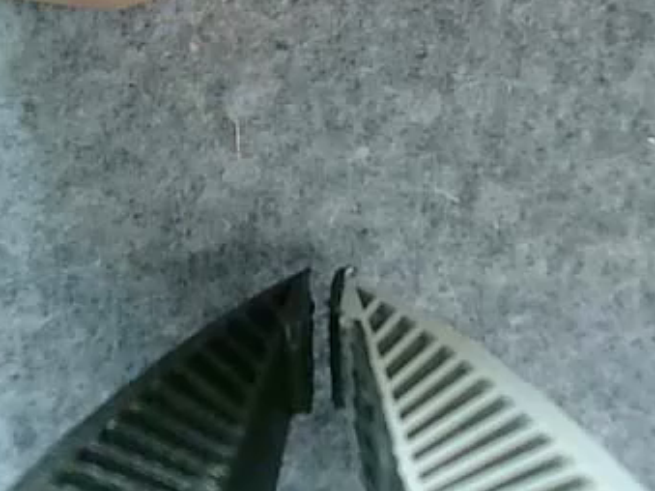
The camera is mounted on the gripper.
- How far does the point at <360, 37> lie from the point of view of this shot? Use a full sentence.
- The distance from the camera to the point at <360, 37> is 155 millimeters.
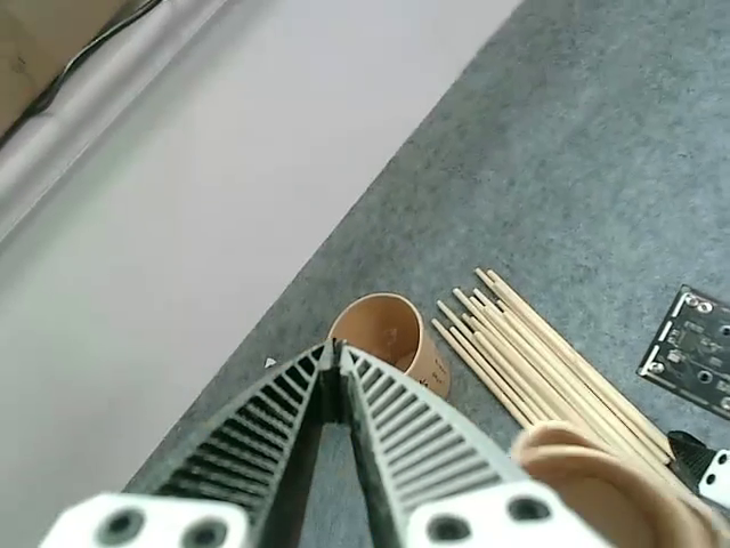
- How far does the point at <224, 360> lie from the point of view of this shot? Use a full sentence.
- The distance from the camera to the point at <224, 360> is 530 millimeters.
